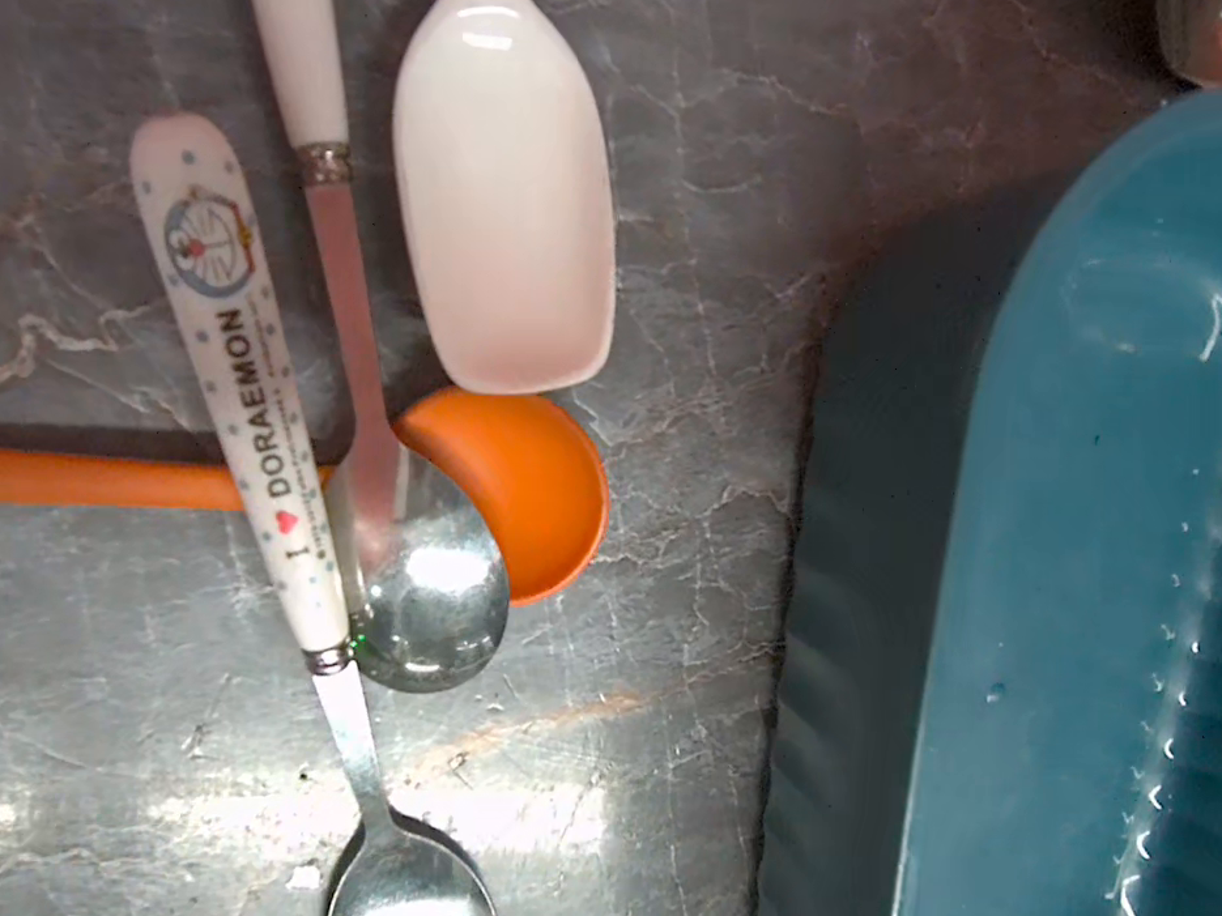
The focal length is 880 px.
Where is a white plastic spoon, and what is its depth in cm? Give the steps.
Position in the image: (507, 199)
Edge pixels: (394, 115), (589, 86)
Apparent size = sqrt((589 - 394)^2 + (115 - 86)^2) = 197 px
Actual size ≈ 3.5 cm
Distance = focal length * actual size / apparent size = 880 * 3.5 / 197 = 15.6 cm
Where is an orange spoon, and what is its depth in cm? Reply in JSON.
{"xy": [507, 444], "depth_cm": 16.4}
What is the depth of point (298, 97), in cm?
14.0
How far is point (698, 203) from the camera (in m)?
0.178
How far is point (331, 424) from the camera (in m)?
0.164
